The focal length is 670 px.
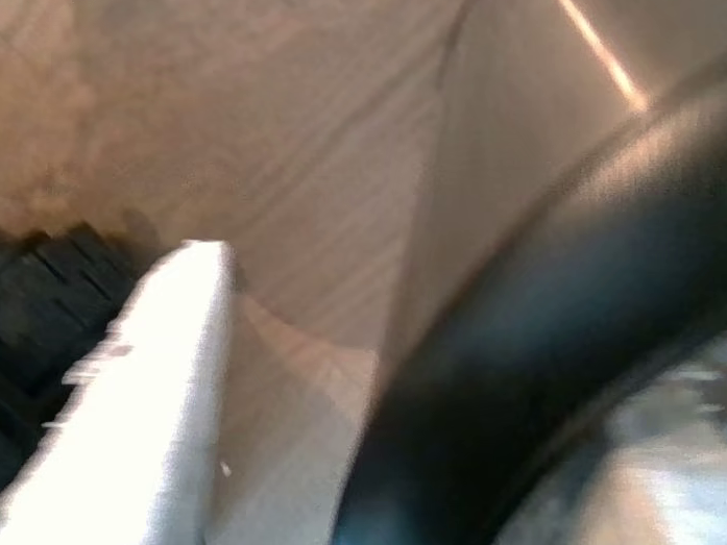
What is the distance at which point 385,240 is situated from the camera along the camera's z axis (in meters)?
0.436

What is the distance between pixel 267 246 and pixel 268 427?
0.149 metres

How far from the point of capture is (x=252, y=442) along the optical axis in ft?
1.695

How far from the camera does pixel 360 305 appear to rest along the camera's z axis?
0.457m

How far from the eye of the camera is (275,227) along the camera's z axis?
1.459ft

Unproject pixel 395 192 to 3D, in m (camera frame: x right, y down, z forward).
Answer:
(0.020, -0.049, 0.422)

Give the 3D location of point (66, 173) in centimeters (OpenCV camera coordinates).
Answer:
(-20.3, -6.8, 45.1)

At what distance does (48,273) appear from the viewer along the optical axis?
36.8 centimetres

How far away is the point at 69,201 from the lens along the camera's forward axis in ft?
1.502

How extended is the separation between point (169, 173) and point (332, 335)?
0.155 metres

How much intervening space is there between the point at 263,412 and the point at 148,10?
11.31 inches

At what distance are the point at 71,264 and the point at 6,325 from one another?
57 mm

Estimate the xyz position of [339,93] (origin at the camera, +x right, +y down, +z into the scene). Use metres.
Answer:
(-0.014, -0.106, 0.403)

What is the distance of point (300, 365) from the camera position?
0.484 metres

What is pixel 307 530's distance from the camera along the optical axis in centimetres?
54.3

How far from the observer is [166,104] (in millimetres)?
423

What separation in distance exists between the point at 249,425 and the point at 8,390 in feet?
0.739

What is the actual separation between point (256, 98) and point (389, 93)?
0.268 feet
